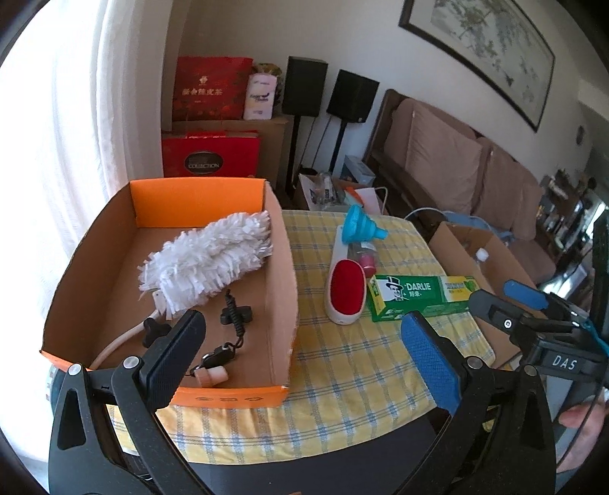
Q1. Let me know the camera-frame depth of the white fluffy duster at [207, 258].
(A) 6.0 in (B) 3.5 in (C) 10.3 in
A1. (C) 10.3 in

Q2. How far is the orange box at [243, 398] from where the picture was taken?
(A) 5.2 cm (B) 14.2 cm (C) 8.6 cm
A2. (B) 14.2 cm

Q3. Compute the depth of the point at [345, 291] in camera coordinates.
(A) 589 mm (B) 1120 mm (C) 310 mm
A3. (C) 310 mm

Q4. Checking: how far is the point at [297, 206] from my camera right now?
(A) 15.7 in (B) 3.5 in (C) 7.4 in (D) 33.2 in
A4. (D) 33.2 in

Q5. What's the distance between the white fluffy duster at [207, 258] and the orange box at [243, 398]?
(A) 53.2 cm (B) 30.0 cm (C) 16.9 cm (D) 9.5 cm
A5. (C) 16.9 cm

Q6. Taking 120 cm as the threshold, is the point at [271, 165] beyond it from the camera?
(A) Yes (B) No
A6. (B) No

